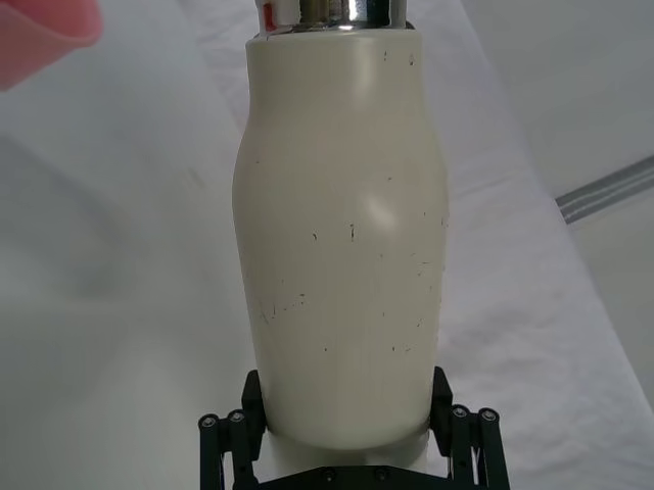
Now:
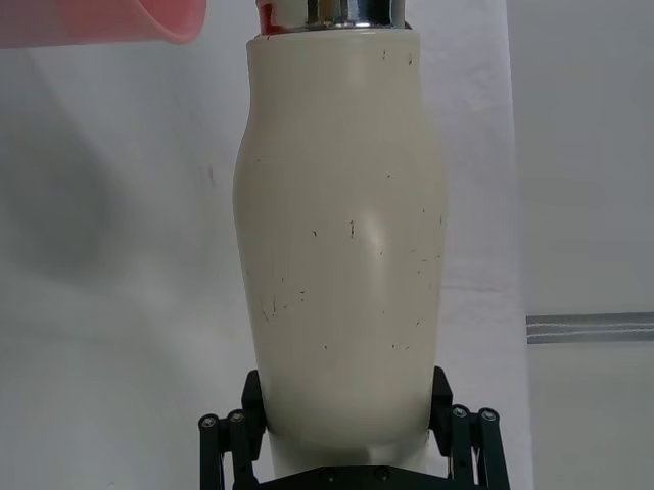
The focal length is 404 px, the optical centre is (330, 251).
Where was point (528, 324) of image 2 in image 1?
[561, 205]
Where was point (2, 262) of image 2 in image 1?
[39, 292]
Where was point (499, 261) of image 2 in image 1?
[503, 152]
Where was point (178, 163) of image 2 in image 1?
[161, 174]
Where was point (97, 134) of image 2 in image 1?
[76, 169]
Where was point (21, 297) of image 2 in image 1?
[66, 316]
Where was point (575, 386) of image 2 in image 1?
[635, 245]
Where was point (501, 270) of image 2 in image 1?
[508, 159]
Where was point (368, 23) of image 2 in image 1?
moved
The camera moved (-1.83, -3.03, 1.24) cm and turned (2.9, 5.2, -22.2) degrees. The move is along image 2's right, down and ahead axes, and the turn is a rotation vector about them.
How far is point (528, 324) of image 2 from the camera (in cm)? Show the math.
In image 1: (561, 205)
Lens distortion: small
With the camera's turn undone = (561, 205) rotated by (-2.9, -5.2, 22.2) degrees = (512, 306)
Parallax in y = 306 − 324 = -18 px
Pixels from centre = 306 − 251 = 55 px
Depth = (focal length × move down − pixels from centre × move ahead) / parallax = (404 × (-3.03) − 55 × 1.24) / (-18) = (-1224.12 − 68.2) / (-18) = -1292.32 / (-18) = 71.8 cm
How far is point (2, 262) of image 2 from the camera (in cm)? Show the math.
In image 1: (39, 292)
Lens distortion: small
With the camera's turn undone = (39, 292) rotated by (-2.9, -5.2, 22.2) degrees = (-17, 187)
Parallax in y = 187 − 262 = -75 px
Pixels from centre = 187 − 251 = -64 px
Depth = (focal length × move down − pixels from centre × move ahead) / parallax = (404 × (-3.03) − (-64) × 1.24) / (-75) = (-1224.12 − (-79.36)) / (-75) = -1144.76 / (-75) = 15.3 cm
